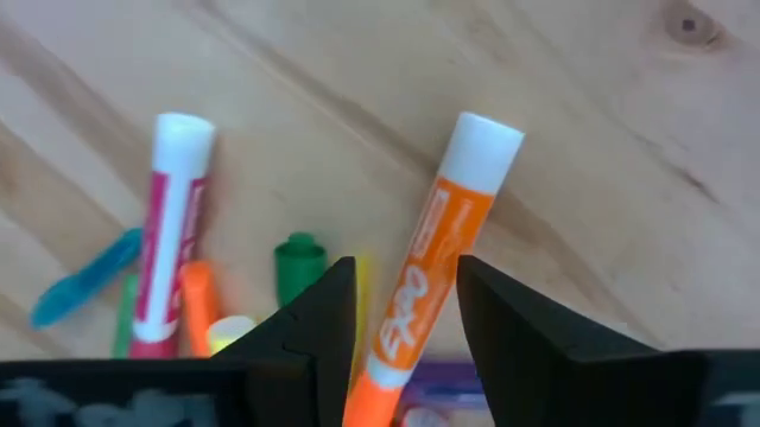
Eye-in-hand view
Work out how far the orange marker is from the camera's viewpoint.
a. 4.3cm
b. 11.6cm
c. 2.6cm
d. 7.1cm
b
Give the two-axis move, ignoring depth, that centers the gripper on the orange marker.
right 0.4cm; down 0.5cm
